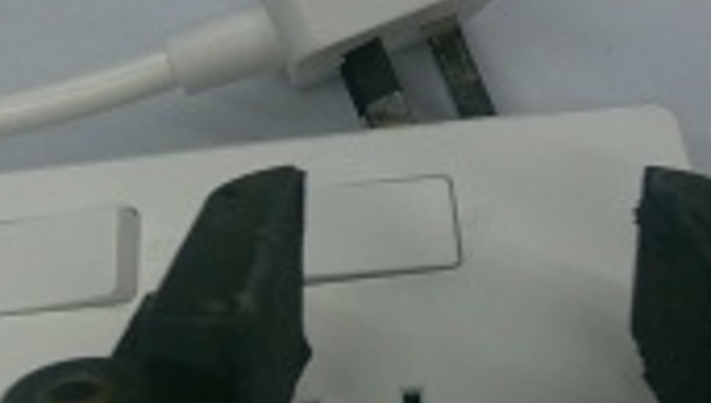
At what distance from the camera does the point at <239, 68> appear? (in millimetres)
143 millimetres
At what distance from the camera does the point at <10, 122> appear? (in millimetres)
142 millimetres
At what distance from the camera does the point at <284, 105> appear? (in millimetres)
159 millimetres
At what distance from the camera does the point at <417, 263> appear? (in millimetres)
119 millimetres
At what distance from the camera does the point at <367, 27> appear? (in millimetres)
130 millimetres
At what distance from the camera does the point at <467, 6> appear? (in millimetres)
143 millimetres
